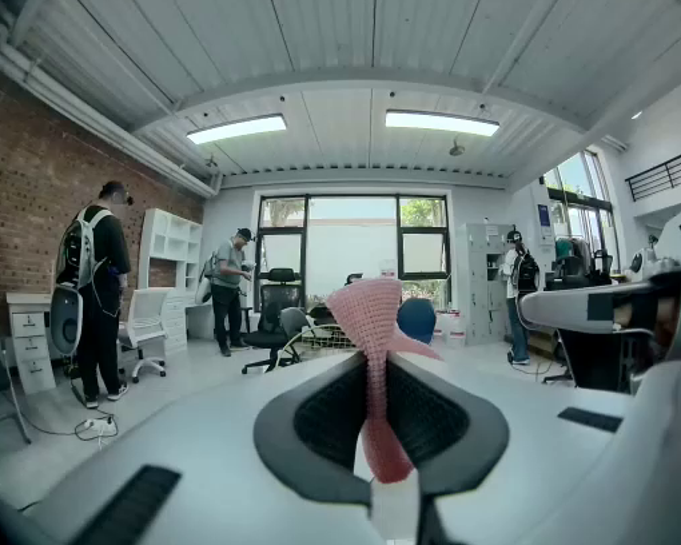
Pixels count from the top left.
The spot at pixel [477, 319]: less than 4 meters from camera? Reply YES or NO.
YES

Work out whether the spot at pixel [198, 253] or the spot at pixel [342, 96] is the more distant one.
The spot at pixel [198, 253]

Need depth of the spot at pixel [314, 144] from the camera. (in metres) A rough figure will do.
2.5 meters

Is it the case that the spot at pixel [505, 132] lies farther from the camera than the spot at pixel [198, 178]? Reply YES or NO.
NO

